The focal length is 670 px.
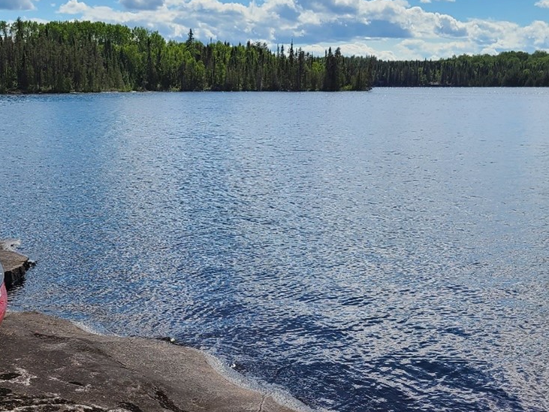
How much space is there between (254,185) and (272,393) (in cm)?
2655

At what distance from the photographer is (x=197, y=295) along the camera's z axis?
19789 mm

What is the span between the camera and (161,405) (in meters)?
11.8

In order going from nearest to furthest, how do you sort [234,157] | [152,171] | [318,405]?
[318,405]
[152,171]
[234,157]

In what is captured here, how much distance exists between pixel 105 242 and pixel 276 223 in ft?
25.7

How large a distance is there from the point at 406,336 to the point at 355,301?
2640 millimetres

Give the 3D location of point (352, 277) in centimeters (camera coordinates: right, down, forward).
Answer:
(243, 225, 2202)

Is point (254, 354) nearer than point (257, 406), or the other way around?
point (257, 406)

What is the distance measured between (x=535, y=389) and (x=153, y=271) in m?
11.8

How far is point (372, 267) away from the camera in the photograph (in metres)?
23.2

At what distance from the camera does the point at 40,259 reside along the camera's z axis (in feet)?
74.2

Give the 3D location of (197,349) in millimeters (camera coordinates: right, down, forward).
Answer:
(-1807, 3346, 15737)

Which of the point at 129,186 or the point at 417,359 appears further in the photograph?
the point at 129,186

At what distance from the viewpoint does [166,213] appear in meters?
30.8

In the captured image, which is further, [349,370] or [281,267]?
[281,267]

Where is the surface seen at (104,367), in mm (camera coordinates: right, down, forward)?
(-3397, 3215, 13184)

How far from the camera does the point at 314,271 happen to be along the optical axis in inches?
882

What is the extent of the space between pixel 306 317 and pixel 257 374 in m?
3.84

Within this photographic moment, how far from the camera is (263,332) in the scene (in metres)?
17.1

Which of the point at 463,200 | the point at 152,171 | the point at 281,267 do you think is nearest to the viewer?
the point at 281,267

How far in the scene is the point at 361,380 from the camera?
14551 mm

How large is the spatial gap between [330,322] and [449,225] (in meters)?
13.7

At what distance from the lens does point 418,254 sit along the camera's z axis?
2512 centimetres
